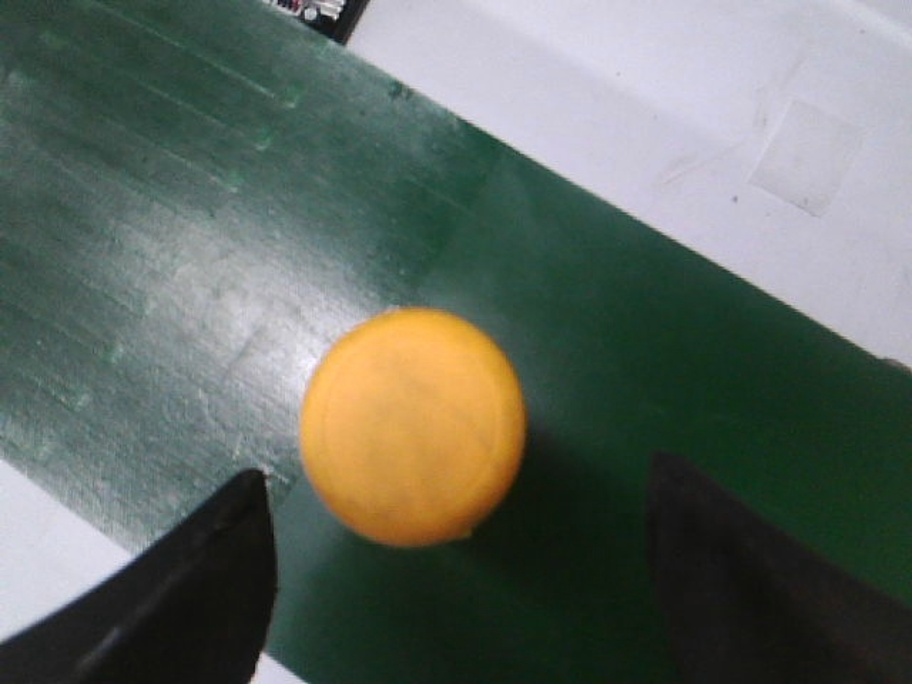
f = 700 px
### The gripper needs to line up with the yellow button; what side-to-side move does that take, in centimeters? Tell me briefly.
From here, 0.9 centimetres left.

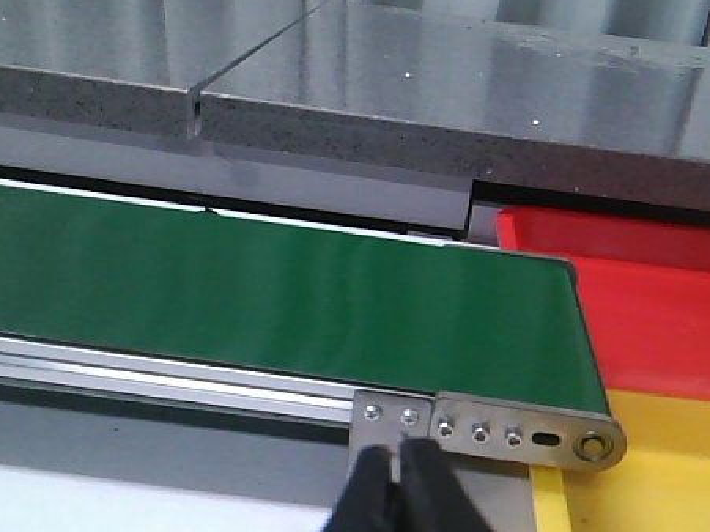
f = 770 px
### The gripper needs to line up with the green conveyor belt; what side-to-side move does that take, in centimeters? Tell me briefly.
From here, 17.0 centimetres left.

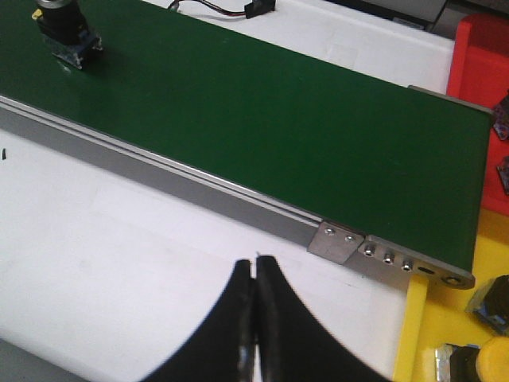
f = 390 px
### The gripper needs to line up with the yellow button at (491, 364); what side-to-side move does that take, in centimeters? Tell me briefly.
From here, 14.4 centimetres right.

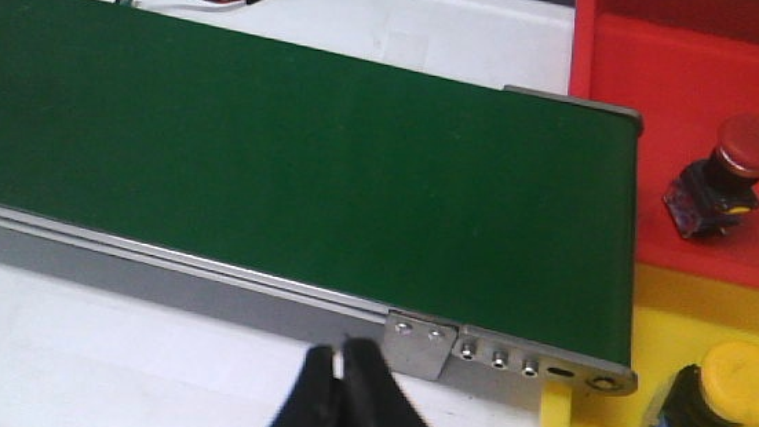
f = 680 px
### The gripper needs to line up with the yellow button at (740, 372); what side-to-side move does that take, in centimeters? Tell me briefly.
From here, 17.1 centimetres right.

